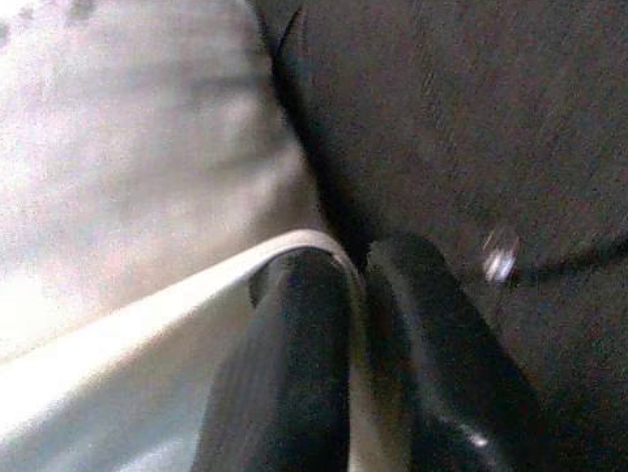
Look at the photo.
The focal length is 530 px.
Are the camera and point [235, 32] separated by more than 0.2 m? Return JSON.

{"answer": true}

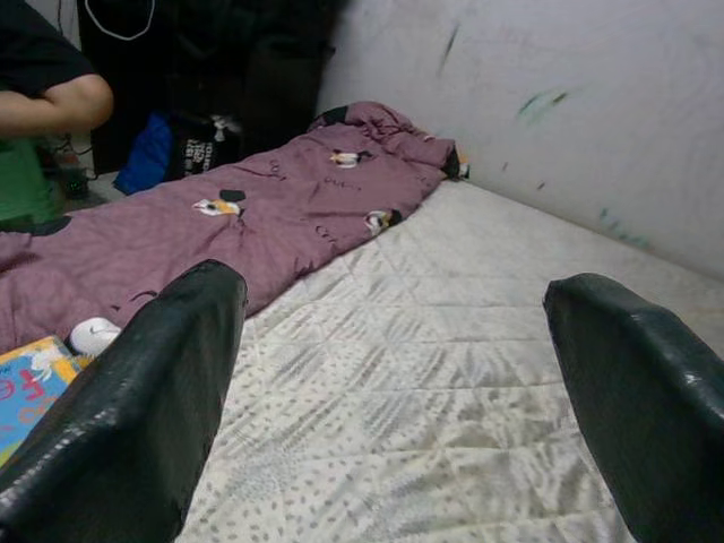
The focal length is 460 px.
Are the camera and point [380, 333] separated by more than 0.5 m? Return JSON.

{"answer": true}

